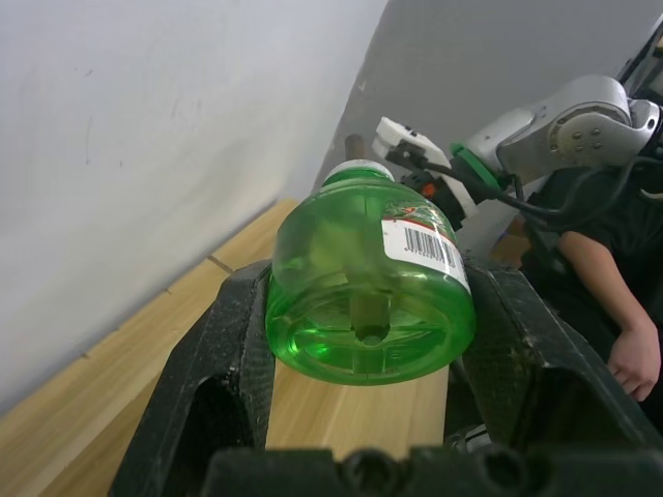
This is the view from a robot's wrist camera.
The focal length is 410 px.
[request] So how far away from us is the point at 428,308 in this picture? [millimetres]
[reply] 76
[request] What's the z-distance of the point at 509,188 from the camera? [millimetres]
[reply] 348
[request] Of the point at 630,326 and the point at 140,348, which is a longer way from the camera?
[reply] point at 630,326
